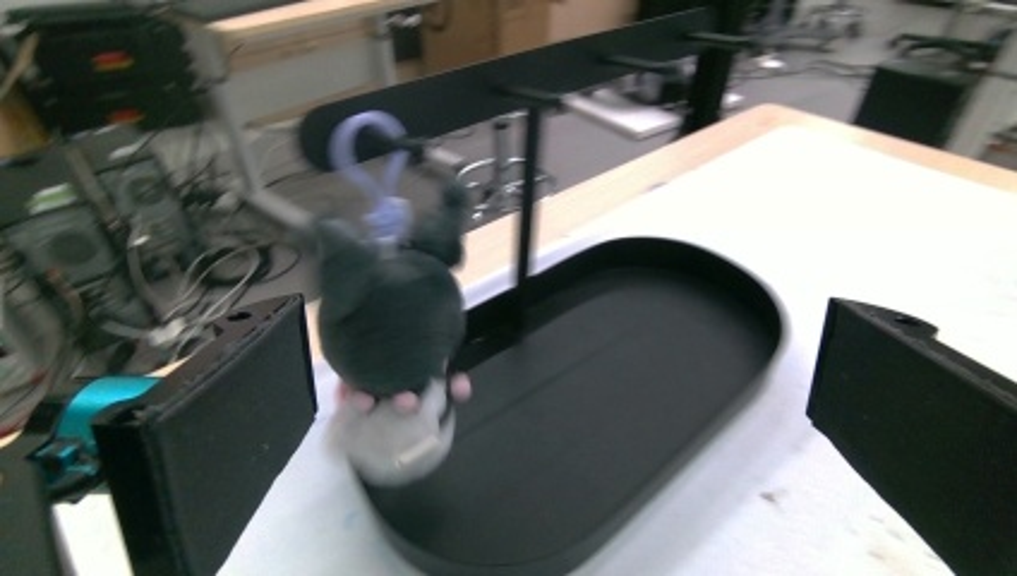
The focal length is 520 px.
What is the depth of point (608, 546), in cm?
25.2
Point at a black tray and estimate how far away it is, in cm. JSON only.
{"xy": [612, 380], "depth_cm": 33.3}
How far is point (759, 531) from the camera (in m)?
0.258
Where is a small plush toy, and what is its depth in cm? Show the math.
Location: (389, 315)
Opposite edges: (322, 337), (461, 333)
Size in pixels = √((461 − 322)² + (337 − 333)²) = 139 px
True size ≈ 5.8 cm
Depth = focal length × true size ÷ size in pixels = 520 × 5.8 ÷ 139 = 21.7 cm
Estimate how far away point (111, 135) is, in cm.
138.6
